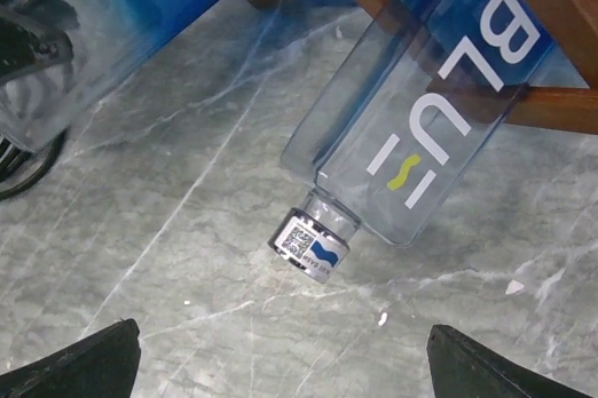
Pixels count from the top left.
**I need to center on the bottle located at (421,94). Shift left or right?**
right

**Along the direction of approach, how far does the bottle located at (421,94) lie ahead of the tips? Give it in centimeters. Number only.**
10.2

